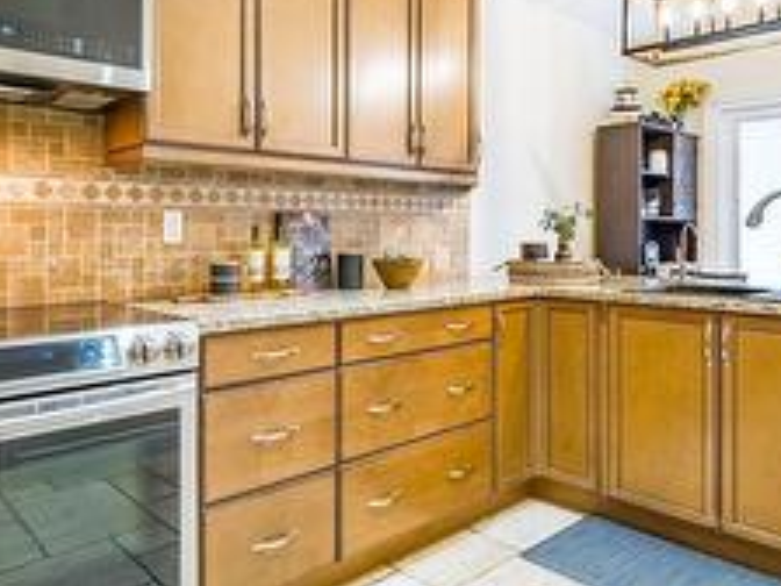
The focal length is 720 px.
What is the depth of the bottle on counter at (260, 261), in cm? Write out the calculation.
Edges: (257, 223), (258, 291)
Actual size ≈ 26.2 cm
Size in pixels = sqrt((258 - 257)^2 + (291 - 223)^2) = 68 px
Depth = focal length * actual size / size in pixels = 720 * 26.2 / 68 = 277.4 cm
